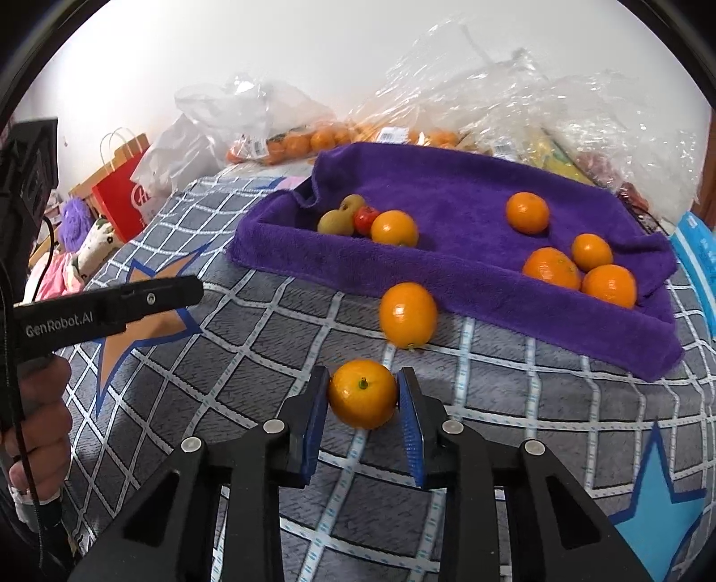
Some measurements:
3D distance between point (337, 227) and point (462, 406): 15.2 cm
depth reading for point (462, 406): 12.6 cm
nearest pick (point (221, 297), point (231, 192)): point (221, 297)
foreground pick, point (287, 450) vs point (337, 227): point (287, 450)
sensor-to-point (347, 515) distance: 9.3 cm
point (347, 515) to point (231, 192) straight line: 36.7 cm
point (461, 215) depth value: 23.3 cm
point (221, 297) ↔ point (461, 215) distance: 21.6 cm
